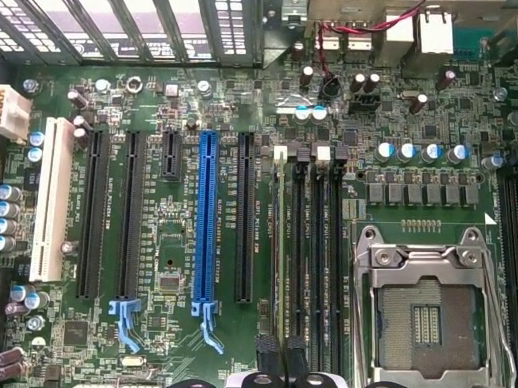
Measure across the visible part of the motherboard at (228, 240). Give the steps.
True span ~ 27.0 cm
Endpoints: (1, 246), (500, 235)
Span in pixels = sqrt((500 - 1)**2 + (246 - 235)**2) = 499 px
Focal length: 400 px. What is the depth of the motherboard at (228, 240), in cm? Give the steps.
Depth = focal length * true span / span in pixels = 400 * 27.0 / 499 = 21.6 cm
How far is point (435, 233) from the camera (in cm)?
21.6
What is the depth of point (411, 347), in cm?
20.3
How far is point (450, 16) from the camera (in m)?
0.20
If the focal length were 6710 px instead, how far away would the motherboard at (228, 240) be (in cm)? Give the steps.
Depth = focal length * true span / span in pixels = 6710 * 27.0 / 499 = 363.1 cm
